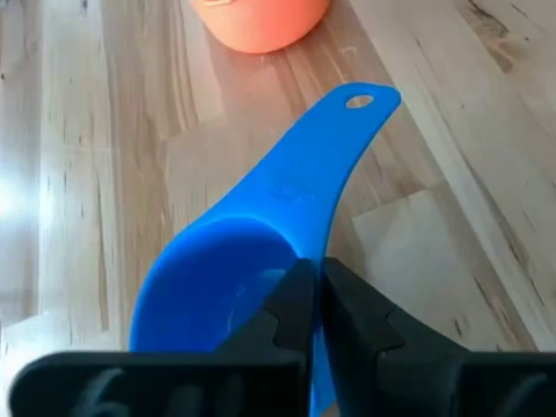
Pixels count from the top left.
Q: distance from camera to the spot at pixel <428, 45>? (Unit: inches)
A: 7.4 inches or so.
Q: Which of these two is further from the camera: the spot at pixel <445, 86>, the spot at pixel <483, 225>?
A: It would be the spot at pixel <445, 86>.
Q: Compare the depth of the spot at pixel <134, 105> and the spot at pixel <387, 46>; which is closer to the camera?
A: The spot at pixel <387, 46> is nearer the lens.
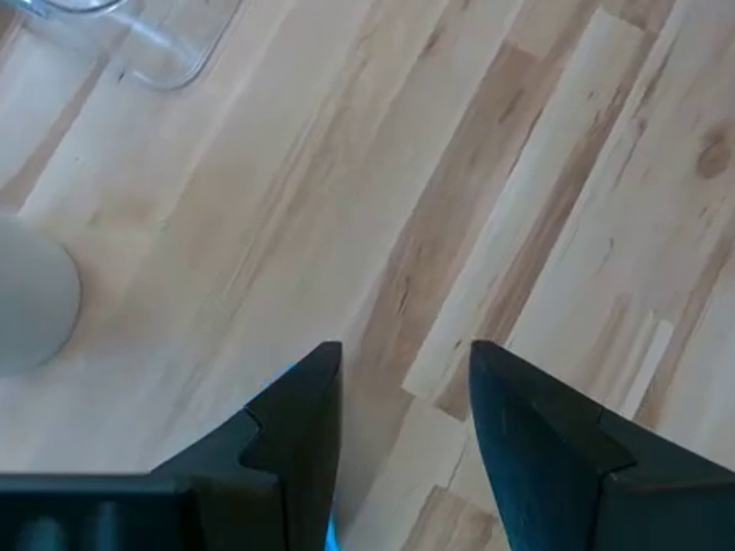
Q: distance from camera to the spot at pixel <530, 156>? (Unit: inches)
A: 13.3 inches or so.
